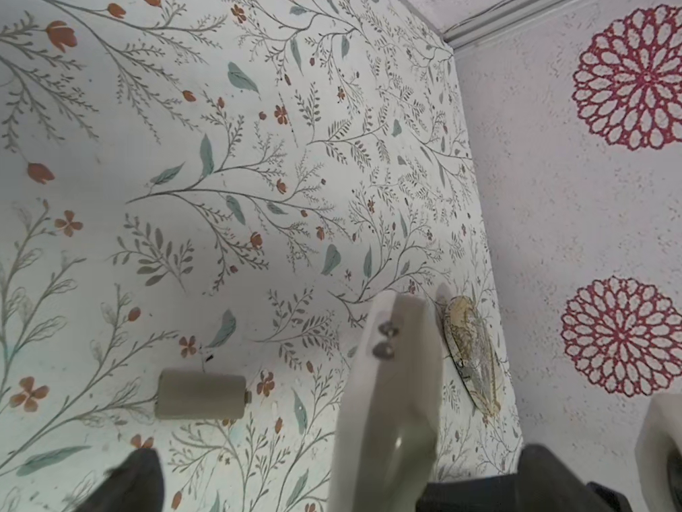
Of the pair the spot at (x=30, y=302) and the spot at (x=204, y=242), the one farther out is the spot at (x=204, y=242).
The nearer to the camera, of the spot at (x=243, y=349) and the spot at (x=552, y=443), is the spot at (x=243, y=349).
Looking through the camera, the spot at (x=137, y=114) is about 0.27 metres away.
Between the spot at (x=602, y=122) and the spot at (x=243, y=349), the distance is 0.68 metres.
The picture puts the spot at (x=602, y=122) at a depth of 0.71 metres.
